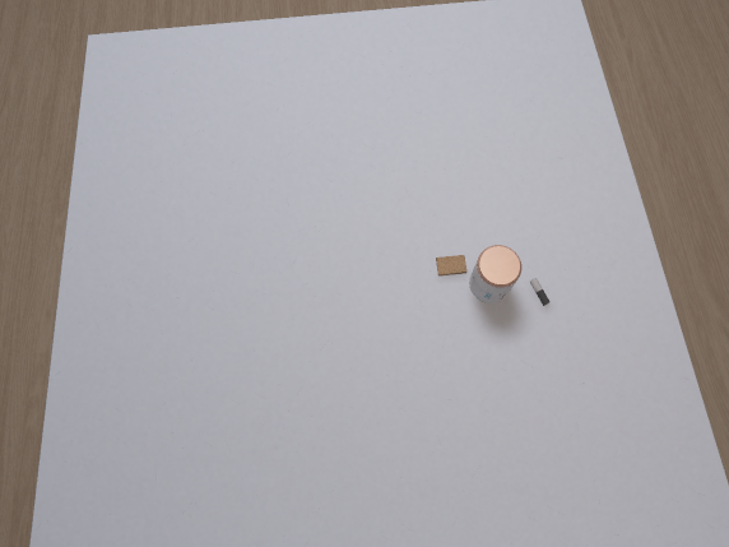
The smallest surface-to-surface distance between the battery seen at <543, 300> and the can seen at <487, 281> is 4 cm.
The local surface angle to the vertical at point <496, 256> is 90 degrees.
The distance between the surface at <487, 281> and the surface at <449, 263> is 13 cm.
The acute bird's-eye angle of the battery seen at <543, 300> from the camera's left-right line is 67 degrees.
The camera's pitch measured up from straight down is 18 degrees.
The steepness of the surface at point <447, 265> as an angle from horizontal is 1 degree.
